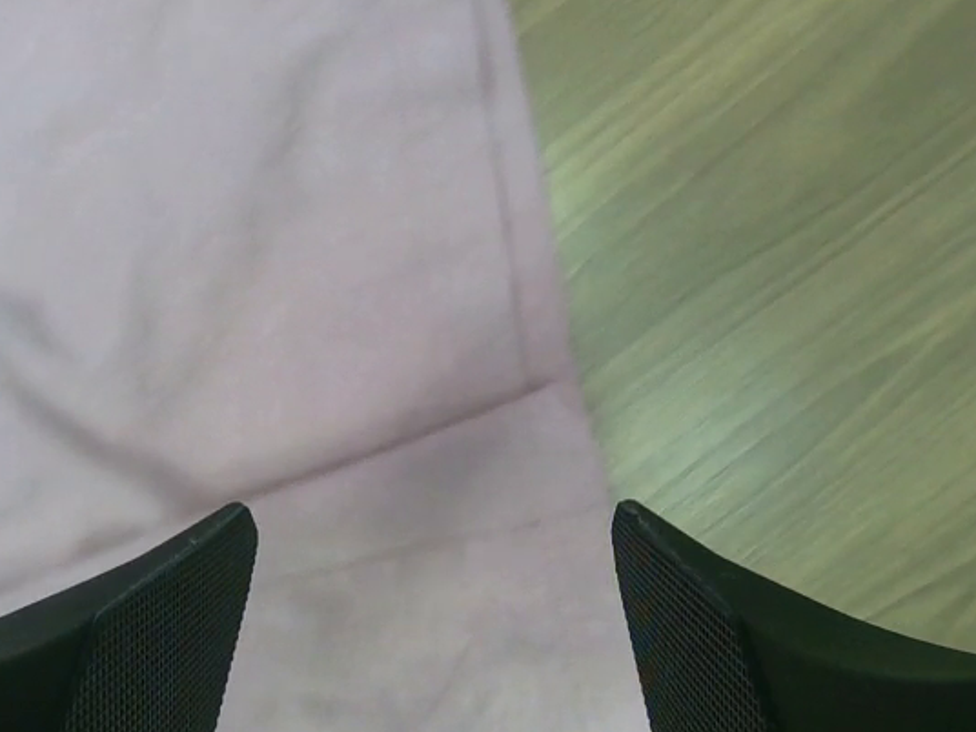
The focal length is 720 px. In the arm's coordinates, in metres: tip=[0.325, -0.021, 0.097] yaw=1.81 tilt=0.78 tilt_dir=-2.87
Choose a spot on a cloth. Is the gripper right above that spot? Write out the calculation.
Cloth: pixel (212, 248)
Going straight down, the gripper lands at: (447, 460)
Offset right in the image ≈ -0.073 m
Offset up in the image ≈ 0.068 m
Image right, in the arm's axes = (cos(yaw), sin(yaw)) = (cos(1.81), sin(1.81)) = (-0.237, 0.972)
Image up, in the arm's axes = (-sin(yaw), cos(yaw)) = (-0.972, -0.237)
Move = offset right · image right + offset up · image up = -0.073 · (-0.237, 0.972) + 0.068 · (-0.972, -0.237) = (-0.049, -0.087) m
Goal = tip + move = (0.325, -0.021) + (-0.049, -0.087) = (0.276, -0.108) m
Distance to move = √((-0.049)² + (-0.087)²) = 0.100 m
Lined up (within 0.02 m)? 0.100 ≥ 0.02, so no
